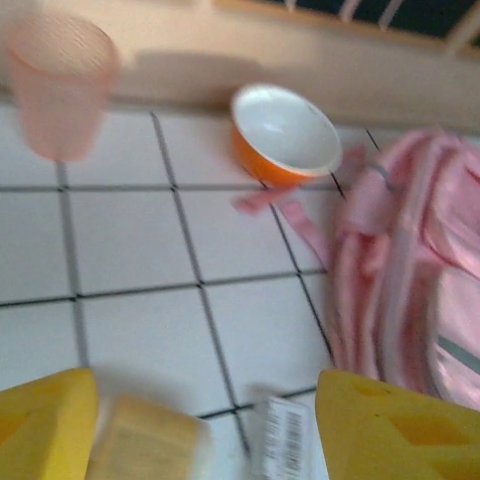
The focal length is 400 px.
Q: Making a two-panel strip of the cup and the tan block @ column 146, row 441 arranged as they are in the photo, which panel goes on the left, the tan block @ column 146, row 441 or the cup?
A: the cup
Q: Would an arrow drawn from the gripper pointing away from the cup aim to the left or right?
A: right
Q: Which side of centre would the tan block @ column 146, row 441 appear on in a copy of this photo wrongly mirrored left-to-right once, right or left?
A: right
